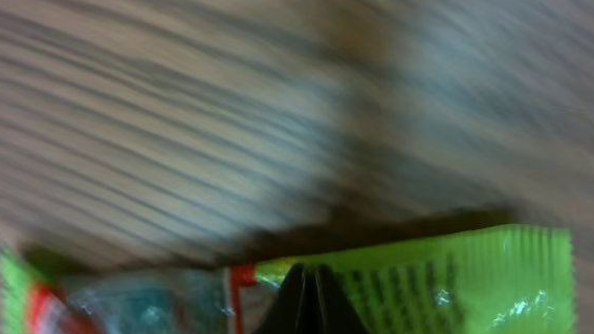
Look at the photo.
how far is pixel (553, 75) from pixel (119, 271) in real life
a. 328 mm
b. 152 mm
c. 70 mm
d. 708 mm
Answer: b.
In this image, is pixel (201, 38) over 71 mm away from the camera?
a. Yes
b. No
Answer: a.
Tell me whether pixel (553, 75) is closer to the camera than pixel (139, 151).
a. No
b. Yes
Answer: b.
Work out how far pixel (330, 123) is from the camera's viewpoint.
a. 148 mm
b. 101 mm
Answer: b.
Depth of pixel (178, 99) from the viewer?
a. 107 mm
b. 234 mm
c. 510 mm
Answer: a.
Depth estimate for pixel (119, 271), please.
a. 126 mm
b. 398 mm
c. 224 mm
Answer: a.
